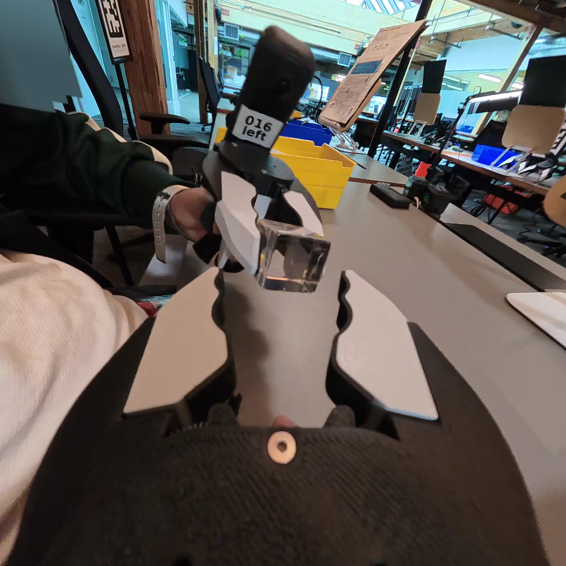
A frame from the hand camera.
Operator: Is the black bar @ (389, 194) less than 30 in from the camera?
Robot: yep
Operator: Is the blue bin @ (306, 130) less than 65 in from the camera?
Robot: yep
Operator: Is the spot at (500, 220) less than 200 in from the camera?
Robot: yep
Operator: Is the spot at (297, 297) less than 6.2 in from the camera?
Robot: nope
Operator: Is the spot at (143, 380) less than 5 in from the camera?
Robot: yep
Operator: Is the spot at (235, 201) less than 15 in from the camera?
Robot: yep
